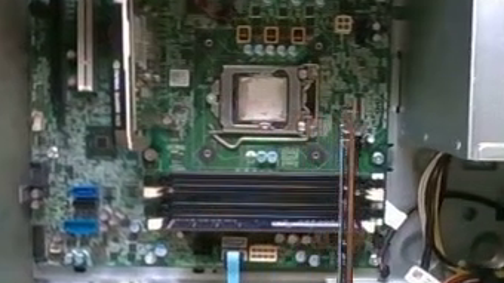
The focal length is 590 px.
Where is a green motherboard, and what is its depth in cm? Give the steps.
Pixel: (208, 62)
Edge pixels: (31, 83), (387, 91)
Size in the image = √((387 - 31)² + (91 - 83)²) = 356 px
Real size ≈ 24.3 cm
Depth = focal length · real size / size in the image = 590 · 24.3 / 356 = 40.3 cm
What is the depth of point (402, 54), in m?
0.411
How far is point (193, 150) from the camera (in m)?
0.405
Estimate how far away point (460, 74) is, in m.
0.280
